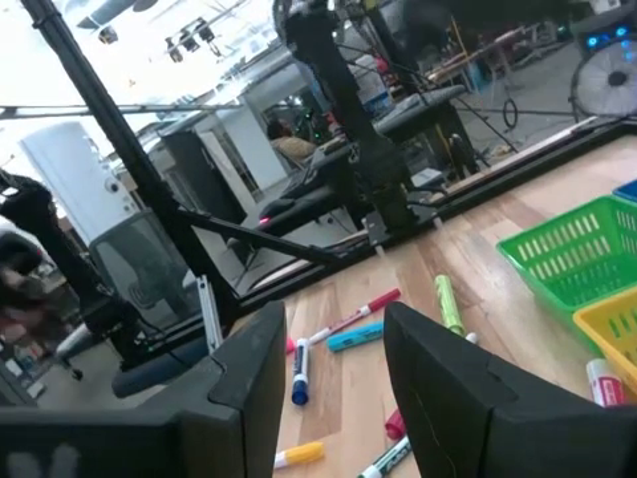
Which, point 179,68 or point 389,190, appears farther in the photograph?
point 179,68

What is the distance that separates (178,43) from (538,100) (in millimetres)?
3326

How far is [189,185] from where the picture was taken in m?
3.995

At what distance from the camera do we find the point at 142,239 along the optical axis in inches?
91.97

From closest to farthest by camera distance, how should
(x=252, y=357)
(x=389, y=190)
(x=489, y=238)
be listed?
1. (x=252, y=357)
2. (x=489, y=238)
3. (x=389, y=190)

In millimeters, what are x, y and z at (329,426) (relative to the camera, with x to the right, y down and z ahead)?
(10, 175, 402)

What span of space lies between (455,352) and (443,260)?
54.8cm

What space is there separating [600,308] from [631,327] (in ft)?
0.076

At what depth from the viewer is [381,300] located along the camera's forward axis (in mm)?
574

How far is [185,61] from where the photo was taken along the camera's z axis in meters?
4.049

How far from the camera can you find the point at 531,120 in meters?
3.712

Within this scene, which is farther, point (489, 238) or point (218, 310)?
point (218, 310)

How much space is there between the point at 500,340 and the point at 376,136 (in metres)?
0.411

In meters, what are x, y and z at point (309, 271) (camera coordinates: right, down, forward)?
(-0.017, 0.060, 0.794)

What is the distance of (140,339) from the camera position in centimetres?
86.6

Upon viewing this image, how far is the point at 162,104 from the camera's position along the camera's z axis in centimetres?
412.6

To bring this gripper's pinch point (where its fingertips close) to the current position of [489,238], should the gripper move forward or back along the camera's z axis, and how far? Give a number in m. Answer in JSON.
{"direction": "forward", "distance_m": 0.485}

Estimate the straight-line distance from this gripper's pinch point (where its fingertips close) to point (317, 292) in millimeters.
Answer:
627

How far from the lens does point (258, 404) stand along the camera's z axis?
67 mm

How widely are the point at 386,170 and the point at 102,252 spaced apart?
6.761ft

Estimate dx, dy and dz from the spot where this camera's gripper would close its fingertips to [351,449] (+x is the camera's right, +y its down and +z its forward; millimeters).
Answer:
(23, 158, 254)

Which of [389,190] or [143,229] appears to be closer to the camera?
[389,190]

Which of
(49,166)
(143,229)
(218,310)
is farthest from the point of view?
(49,166)

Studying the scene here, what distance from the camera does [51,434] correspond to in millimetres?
34

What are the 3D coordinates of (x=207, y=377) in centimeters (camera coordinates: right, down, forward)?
(-1.7, 2.2, 6.6)

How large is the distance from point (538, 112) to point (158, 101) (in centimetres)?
343.9

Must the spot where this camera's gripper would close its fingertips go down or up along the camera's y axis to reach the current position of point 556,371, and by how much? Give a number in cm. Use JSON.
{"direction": "down", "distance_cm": 8.0}
